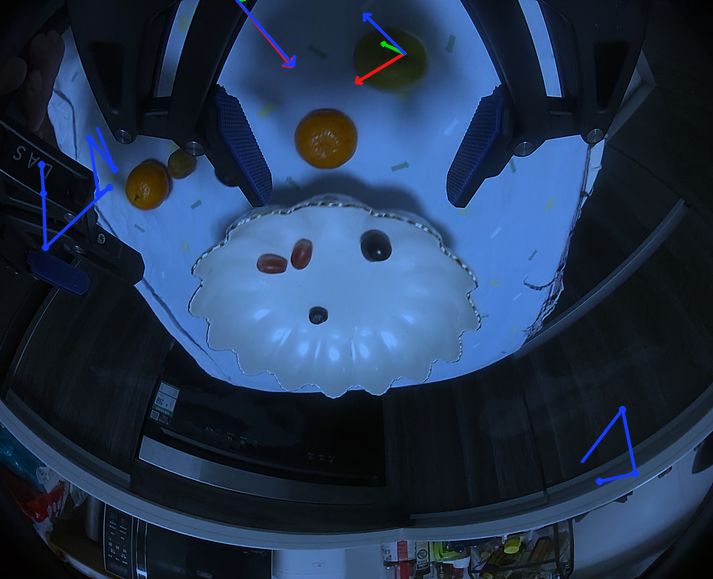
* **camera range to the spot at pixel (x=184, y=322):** 338 mm
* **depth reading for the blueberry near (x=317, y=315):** 307 mm
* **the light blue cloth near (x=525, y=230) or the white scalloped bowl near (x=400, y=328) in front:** The light blue cloth
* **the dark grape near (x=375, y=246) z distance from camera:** 231 mm
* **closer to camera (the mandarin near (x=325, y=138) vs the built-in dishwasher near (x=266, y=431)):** The mandarin
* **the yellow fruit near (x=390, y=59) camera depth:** 119 mm
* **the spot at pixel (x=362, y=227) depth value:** 240 mm
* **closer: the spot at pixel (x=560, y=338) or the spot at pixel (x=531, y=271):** The spot at pixel (x=531, y=271)
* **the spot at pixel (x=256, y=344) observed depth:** 312 mm
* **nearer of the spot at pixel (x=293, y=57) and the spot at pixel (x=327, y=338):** The spot at pixel (x=293, y=57)
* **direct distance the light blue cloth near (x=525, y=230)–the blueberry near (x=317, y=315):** 246 mm
